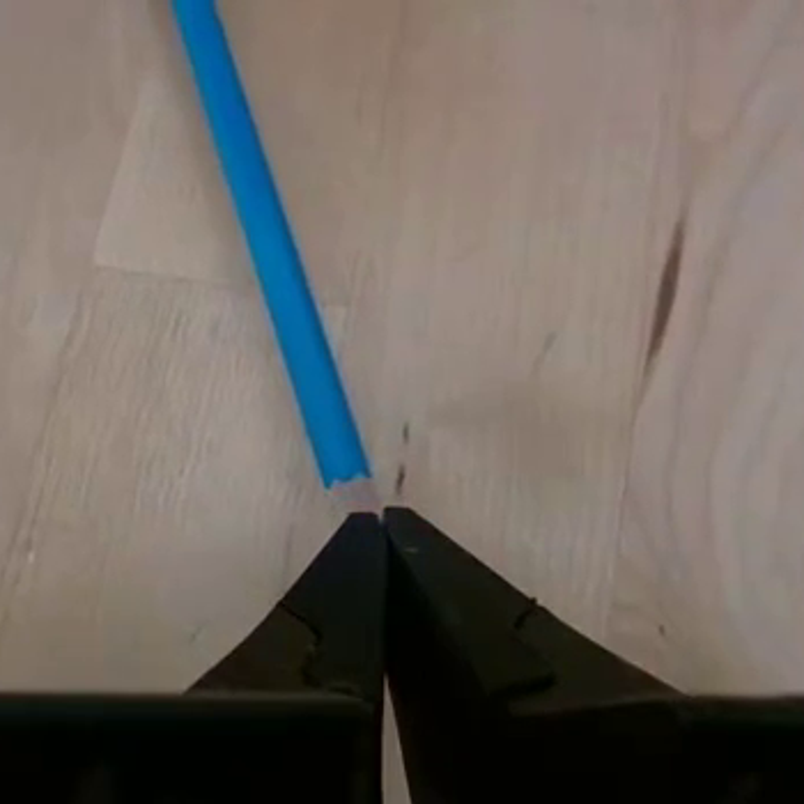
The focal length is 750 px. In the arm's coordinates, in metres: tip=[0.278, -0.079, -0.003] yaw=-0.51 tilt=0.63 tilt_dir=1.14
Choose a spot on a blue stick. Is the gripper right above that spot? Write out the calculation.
Blue stick: pixel (336, 439)
Where the gripper would land: (361, 554)
Gap right in the image ≈ -0.004 m
Gap up in the image ≈ 0.015 m
Image right, in the arm's axes = (cos(yaw), sin(yaw)) = (cos(-0.51), sin(-0.51)) = (0.873, -0.488)
Image up, in the arm's axes = (-sin(yaw), cos(yaw)) = (0.488, 0.873)
Move = gap right * image right + gap up * image up = -0.004 * (0.873, -0.488) + 0.015 * (0.488, 0.873) = (0.004, 0.015) m
Target = tip + move = (0.278, -0.079) + (0.004, 0.015) = (0.282, -0.064) m
Distance to move = sqrt(0.004^2 + 0.015^2) = 0.016 m
Lined up (within 0.02 m)? 0.016 < 0.02, so yes
